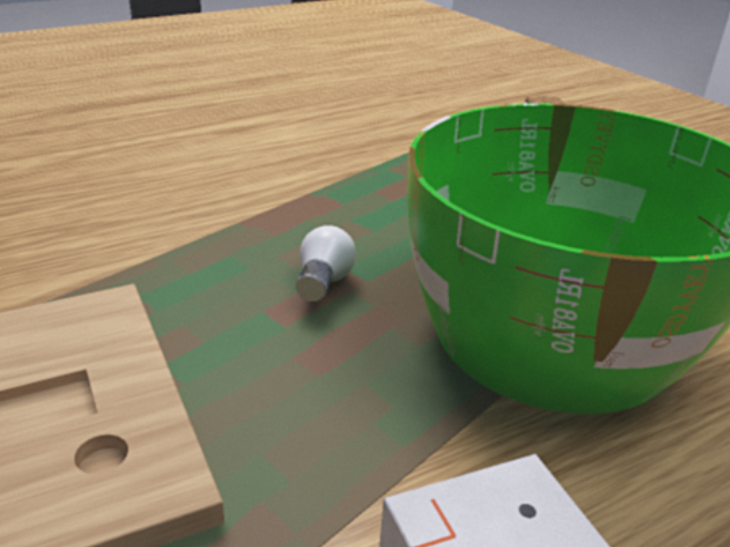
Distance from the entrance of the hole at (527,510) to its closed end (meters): 0.005 m
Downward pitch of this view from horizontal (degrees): 33 degrees
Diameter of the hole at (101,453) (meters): 0.021 m
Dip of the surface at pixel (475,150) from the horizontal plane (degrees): 84 degrees
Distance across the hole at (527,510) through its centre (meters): 0.005 m
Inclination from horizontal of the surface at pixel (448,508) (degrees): 0 degrees
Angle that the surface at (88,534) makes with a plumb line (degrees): 90 degrees
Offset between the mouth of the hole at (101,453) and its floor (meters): 0.008 m
